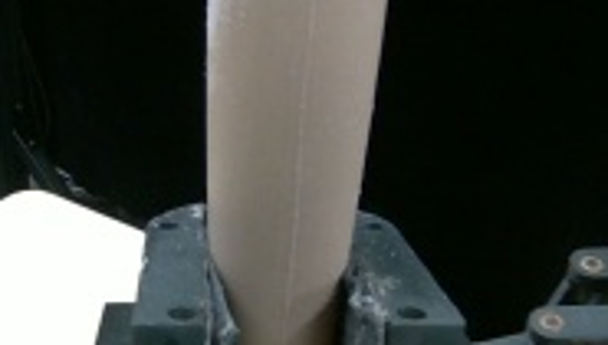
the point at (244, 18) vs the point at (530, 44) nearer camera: the point at (244, 18)
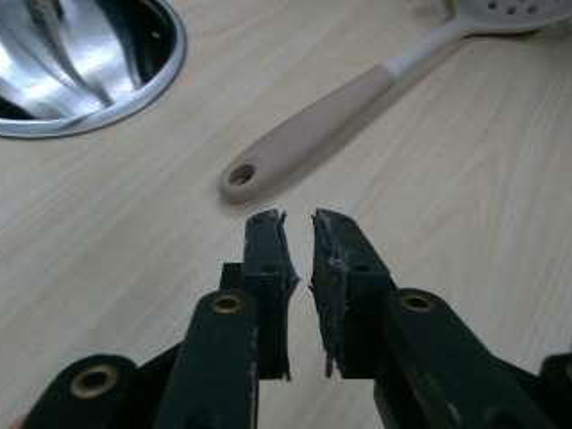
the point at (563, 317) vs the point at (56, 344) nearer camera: the point at (56, 344)
